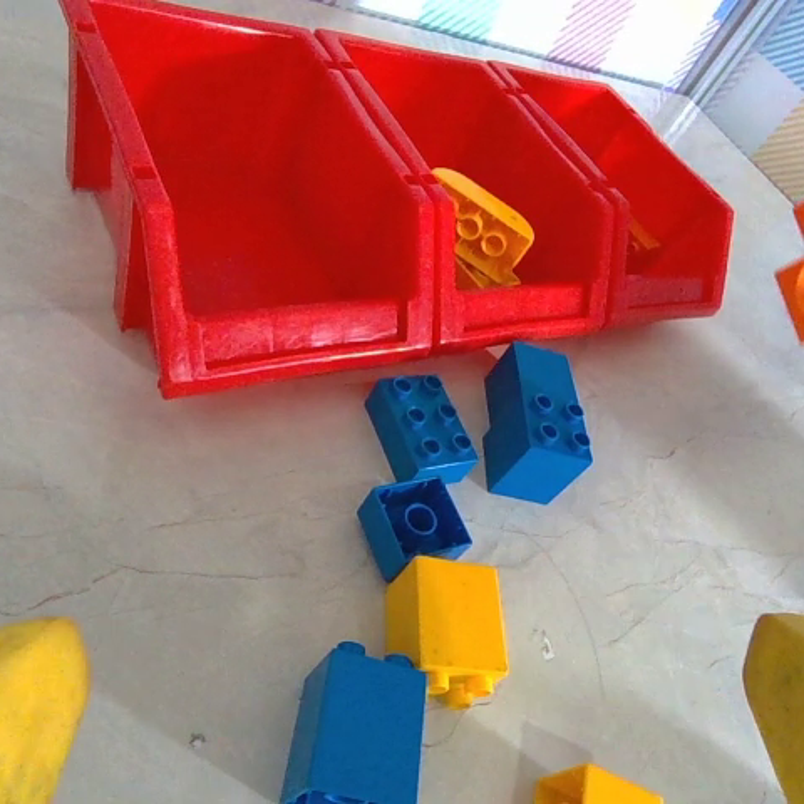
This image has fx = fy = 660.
Q: I'm about to grab the yellow brick. How wide is it (meters)? A rough figure will do.
A: 0.04 meters
